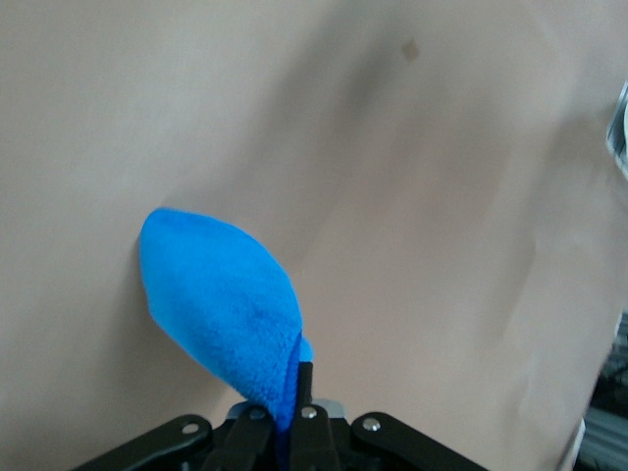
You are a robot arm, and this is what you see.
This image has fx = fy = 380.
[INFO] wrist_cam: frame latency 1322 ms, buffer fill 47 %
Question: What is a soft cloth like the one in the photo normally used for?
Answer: It is normally used for wiping or drying things.

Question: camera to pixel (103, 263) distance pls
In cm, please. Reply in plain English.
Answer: Its depth is about 35.5 cm.

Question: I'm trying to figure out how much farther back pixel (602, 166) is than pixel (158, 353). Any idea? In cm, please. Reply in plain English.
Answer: Approximately 41.9 cm.

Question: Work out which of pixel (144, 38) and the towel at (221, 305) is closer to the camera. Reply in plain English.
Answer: Closer: the towel at (221, 305)

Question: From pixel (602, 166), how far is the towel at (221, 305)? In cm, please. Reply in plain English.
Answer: The distance is about 92.1 cm.

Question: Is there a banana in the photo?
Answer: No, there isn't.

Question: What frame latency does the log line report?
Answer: 1322 ms

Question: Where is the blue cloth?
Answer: Between the gripper's jaws

